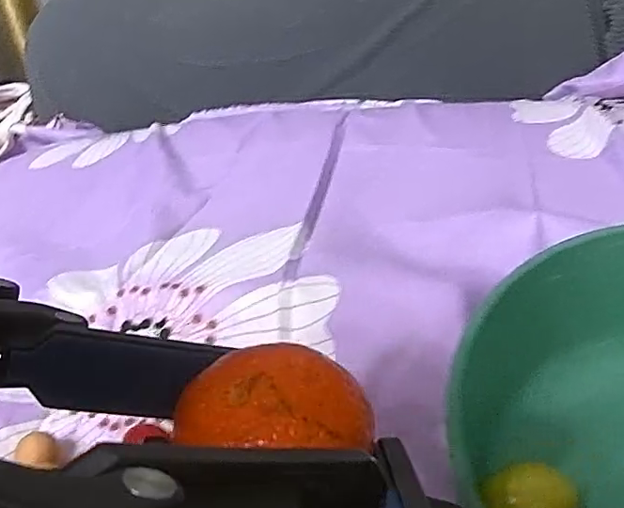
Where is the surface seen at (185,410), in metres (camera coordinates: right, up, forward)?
(-0.025, -0.031, 0.109)

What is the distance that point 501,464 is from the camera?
0.732ft

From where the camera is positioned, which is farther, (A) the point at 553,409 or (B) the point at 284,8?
(B) the point at 284,8

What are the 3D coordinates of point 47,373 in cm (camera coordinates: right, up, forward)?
(-5.6, -2.4, 11.1)

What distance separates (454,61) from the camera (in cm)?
59.7

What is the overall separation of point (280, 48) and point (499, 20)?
251mm

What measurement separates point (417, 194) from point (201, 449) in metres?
0.373

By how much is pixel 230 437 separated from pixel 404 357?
18.4cm

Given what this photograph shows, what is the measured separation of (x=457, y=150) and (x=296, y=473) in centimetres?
43.2

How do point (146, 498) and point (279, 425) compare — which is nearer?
point (146, 498)

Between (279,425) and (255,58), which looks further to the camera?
(255,58)

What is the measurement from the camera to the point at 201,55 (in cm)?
67.7

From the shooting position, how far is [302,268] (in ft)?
1.119

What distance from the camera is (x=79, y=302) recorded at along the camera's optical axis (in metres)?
0.356

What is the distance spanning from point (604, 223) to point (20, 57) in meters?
1.293

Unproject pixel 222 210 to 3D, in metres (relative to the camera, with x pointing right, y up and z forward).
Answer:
(-0.071, 0.035, 0.458)

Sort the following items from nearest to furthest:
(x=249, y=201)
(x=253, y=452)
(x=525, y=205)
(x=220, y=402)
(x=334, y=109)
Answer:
(x=253, y=452), (x=220, y=402), (x=525, y=205), (x=249, y=201), (x=334, y=109)

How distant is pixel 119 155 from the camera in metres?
0.609

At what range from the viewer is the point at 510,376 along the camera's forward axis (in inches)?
9.15

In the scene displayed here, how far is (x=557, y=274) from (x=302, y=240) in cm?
17.9

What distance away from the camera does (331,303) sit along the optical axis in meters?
0.312

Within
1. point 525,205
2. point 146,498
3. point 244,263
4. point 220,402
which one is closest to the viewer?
point 146,498

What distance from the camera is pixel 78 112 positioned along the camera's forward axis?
2.449 feet
